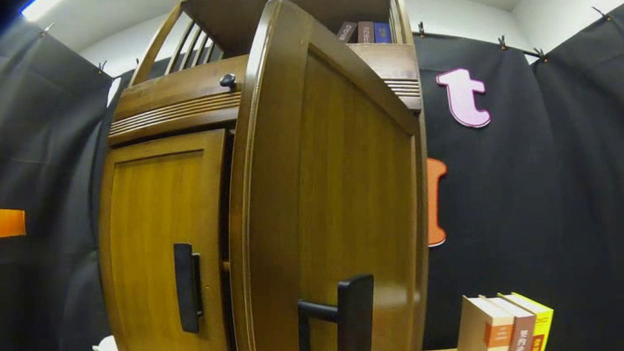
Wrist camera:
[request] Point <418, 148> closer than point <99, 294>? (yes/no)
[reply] yes
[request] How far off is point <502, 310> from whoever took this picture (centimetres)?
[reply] about 38.3 centimeters
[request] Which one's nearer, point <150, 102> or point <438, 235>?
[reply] point <150, 102>
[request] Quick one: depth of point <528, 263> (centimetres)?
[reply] about 75.7 centimeters
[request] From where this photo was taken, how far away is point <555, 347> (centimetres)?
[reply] about 58.2 centimeters
